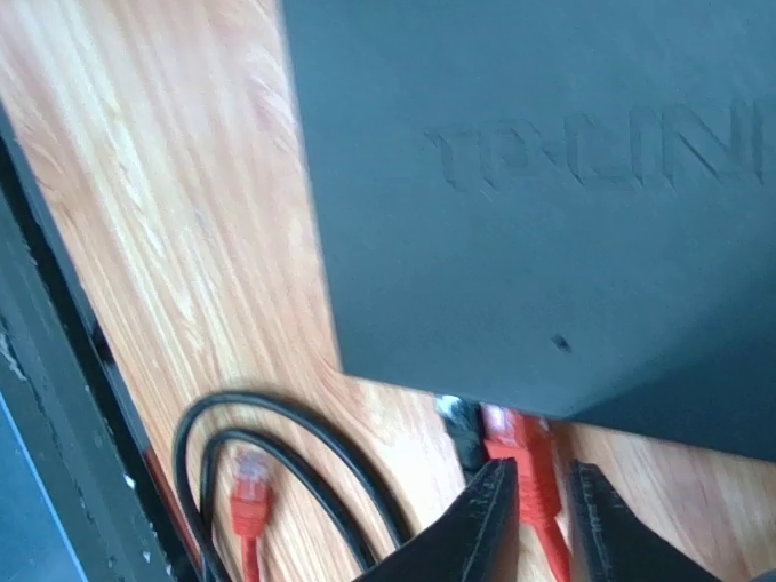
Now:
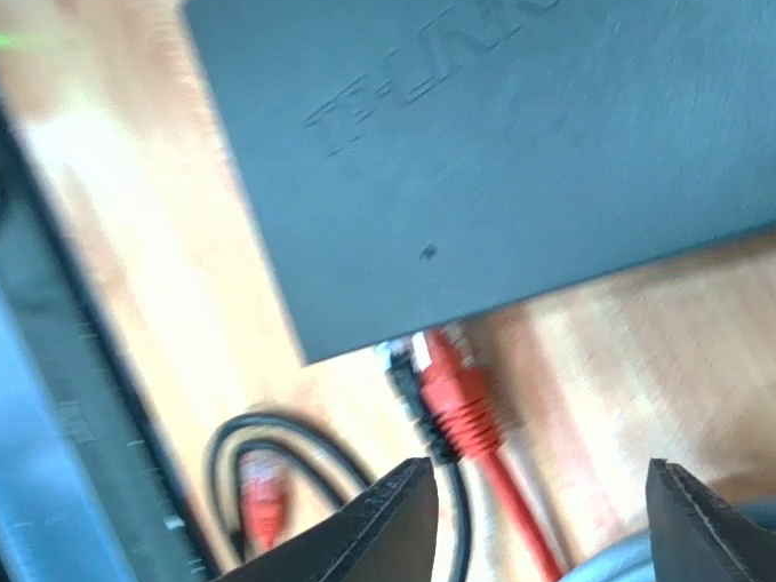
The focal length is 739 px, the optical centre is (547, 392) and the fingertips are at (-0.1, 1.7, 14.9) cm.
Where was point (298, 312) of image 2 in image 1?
[346, 325]
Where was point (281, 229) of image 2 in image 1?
[352, 226]
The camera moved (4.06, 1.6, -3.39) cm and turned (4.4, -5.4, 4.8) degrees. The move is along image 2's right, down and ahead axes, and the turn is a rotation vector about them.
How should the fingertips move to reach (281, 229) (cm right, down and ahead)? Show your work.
In image 1: (352, 226)
Lens distortion: small
Without the rotation = (352, 226) rotated by (-4.4, 5.4, -4.8) degrees = (417, 301)
Shift in x = 417 - 281 = 136 px
Pixels from centre = 417 - 547 = -130 px
Depth = (focal length × move right - pixels from centre × move ahead) / shift = (739 × 4.06 - (-130) × (-3.39)) / 136 = (3000.34 - 440.7) / 136 = 2559.64 / 136 = 18.8 cm
Right of the camera = (x - centre x) × depth / focal length = (281 - 547) × 18.8 / 739 = -6.8 cm
Down from the camera = (y - centre y) × depth / focal length = (229 - 392) × 18.8 / 739 = -4.1 cm
From the fingertips = (right, down, depth) - fingertips = (-6.8, -4.1, 18.8) - (-0.1, 1.7, 14.9) = (-6.7, -5.8, 3.9) cm
Between the fingers? no
